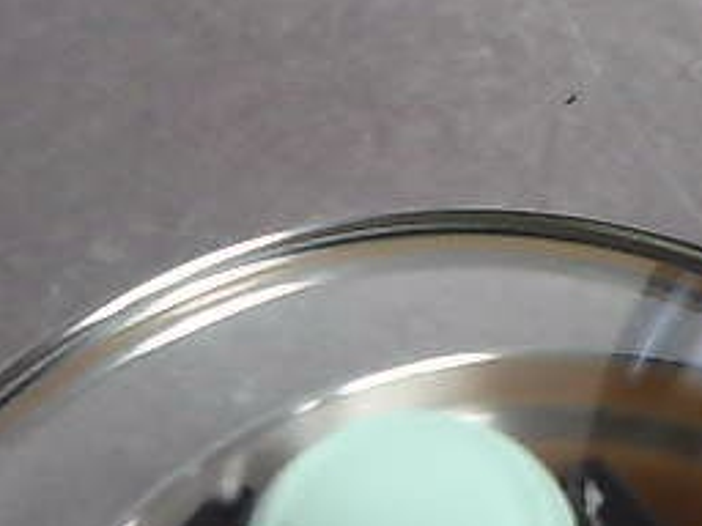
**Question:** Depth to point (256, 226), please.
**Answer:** roughly 460 mm

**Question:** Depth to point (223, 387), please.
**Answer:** roughly 183 mm

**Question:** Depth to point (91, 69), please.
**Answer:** roughly 542 mm

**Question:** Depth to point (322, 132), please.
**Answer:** roughly 498 mm

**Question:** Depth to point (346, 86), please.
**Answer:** roughly 519 mm

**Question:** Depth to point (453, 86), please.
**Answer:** roughly 513 mm

